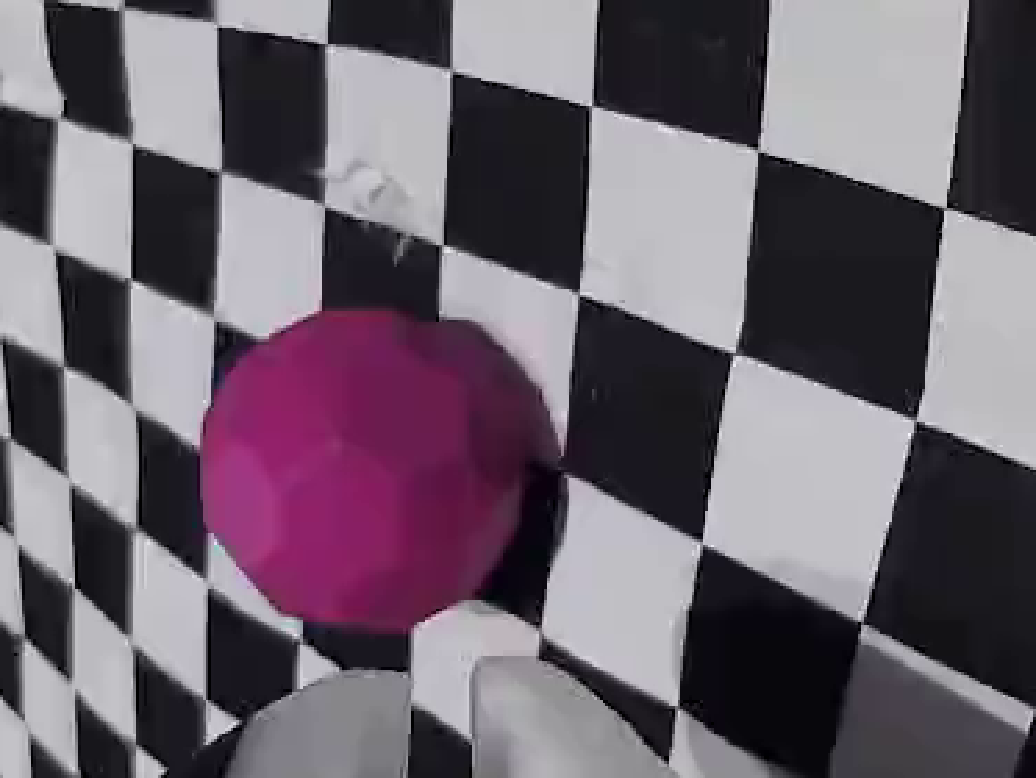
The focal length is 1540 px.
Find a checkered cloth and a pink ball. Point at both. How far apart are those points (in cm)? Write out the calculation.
Checkered cloth: at (792, 151), depth ≈ 13.1 cm
Pink ball: at (370, 468), depth ≈ 14.5 cm
Offset in the image plane ≈ 4.8 cm
Depth offset = 14.5 − 13.1 = 1.4 cm
Total distance = √(offset in the image plane² + depth offset²) = √(4.8² + 1.4²) = 5.0 cm
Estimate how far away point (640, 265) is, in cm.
14.8
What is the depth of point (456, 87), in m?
0.161
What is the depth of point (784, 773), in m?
0.149
